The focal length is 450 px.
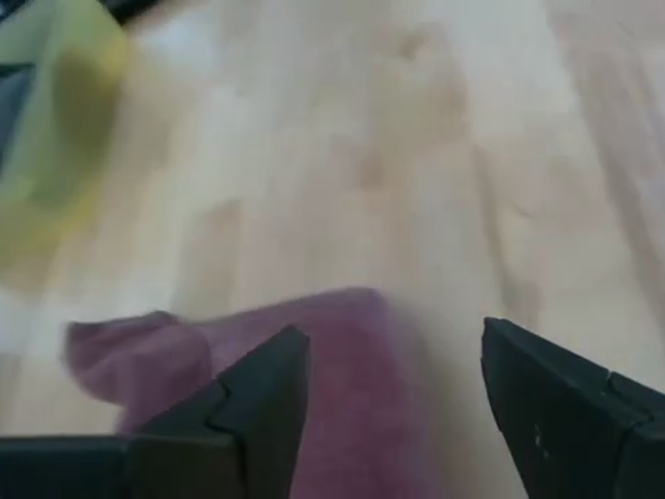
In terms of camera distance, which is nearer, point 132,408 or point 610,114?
point 610,114

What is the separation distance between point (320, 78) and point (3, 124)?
0.273m

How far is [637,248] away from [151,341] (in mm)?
223

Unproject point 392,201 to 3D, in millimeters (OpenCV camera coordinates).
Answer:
(31, -24, 227)

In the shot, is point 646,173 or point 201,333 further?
point 201,333

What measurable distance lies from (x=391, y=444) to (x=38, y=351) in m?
0.293

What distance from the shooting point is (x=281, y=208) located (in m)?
0.266

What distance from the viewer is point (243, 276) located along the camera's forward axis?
0.852 ft

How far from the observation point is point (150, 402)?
0.214m

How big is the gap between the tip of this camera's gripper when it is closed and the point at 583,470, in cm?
5.1

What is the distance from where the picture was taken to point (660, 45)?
0.188 metres

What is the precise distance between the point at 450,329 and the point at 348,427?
0.058 metres

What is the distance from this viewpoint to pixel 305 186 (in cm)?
26.4

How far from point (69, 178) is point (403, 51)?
276 millimetres

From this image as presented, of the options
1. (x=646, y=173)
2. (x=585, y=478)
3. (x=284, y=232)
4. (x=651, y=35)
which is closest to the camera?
(x=585, y=478)

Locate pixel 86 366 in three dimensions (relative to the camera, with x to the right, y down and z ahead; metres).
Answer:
(-0.126, 0.060, 0.233)

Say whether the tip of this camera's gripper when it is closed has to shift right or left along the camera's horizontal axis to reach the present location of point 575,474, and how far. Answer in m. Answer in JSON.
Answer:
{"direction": "right", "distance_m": 0.023}

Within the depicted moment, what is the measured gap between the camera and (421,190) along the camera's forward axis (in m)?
0.221

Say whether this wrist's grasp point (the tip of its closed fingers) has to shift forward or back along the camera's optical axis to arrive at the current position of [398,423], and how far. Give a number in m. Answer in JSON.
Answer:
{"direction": "forward", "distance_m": 0.067}

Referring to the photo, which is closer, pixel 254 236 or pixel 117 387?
pixel 117 387

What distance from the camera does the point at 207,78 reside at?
37.6cm

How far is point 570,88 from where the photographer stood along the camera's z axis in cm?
20.2

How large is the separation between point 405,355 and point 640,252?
0.324ft

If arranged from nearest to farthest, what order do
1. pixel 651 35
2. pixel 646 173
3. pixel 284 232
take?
pixel 646 173, pixel 651 35, pixel 284 232

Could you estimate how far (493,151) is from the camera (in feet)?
0.685

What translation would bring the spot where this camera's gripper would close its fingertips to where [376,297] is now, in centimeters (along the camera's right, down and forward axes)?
(0.6, 0.2, 9.7)

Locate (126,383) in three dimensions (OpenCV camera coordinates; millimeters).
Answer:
(-99, 65, 219)
